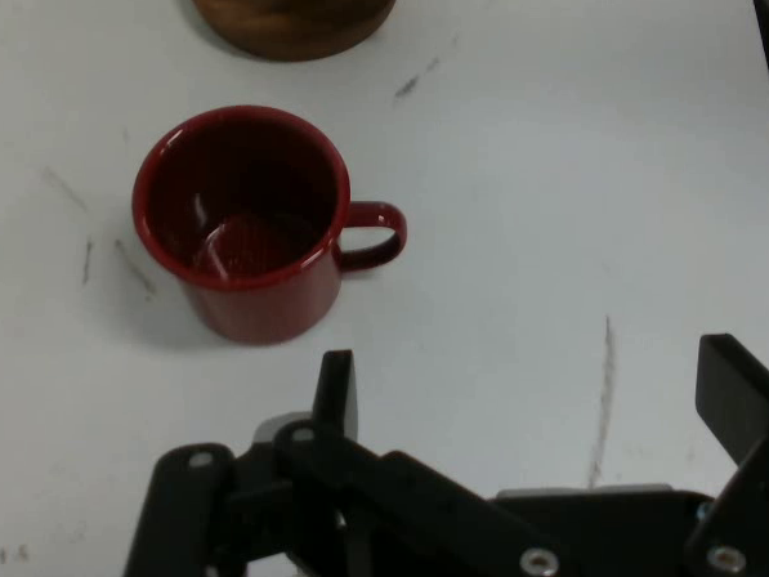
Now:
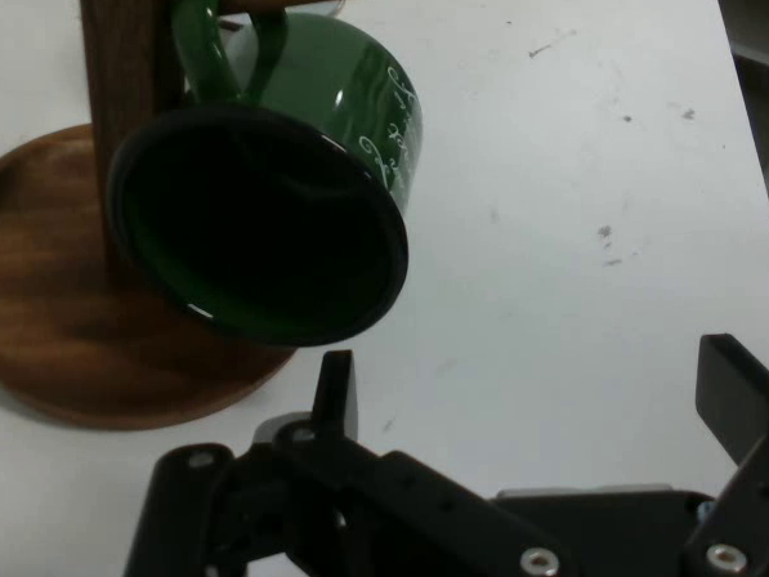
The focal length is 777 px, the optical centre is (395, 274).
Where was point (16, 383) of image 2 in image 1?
[244, 42]
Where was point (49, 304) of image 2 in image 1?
[249, 1]
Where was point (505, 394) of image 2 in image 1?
[529, 15]
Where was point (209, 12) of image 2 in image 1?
out of view
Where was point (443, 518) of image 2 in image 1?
on the gripper
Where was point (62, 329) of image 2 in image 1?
[260, 12]
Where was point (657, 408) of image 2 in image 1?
[632, 9]
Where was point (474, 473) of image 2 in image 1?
[512, 60]
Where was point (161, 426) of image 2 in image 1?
[325, 58]
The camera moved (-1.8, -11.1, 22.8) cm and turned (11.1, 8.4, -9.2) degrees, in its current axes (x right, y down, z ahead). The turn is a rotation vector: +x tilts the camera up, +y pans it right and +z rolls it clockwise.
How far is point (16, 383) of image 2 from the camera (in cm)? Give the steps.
Same point in image 1: (244, 42)
Lens distortion: small
With the camera's turn undone = (244, 42) rotated by (-11.1, -8.4, 9.2) degrees = (158, 163)
Parallax in y = 163 - 383 = -220 px
Pixels from centre = 163 - 274 = -111 px
Depth = (focal length · move down - pixels from centre · move ahead) / parallax = (777 · (-11.1) - (-111) · 22.8) / (-220) = (-8624.7 - (-2530.8)) / (-220) = -6093.9 / (-220) = 27.7 cm
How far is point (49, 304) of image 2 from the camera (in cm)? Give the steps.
Same point in image 1: (249, 1)
Lens distortion: small
With the camera's turn undone = (249, 1) rotated by (-11.1, -8.4, 9.2) degrees = (171, 126)
Parallax in y = 126 - 304 = -178 px
Pixels from centre = 126 - 274 = -148 px
Depth = (focal length · move down - pixels from centre · move ahead) / parallax = (777 · (-11.1) - (-148) · 22.8) / (-178) = (-8624.7 - (-3374.4)) / (-178) = -5250.3 / (-178) = 29.5 cm
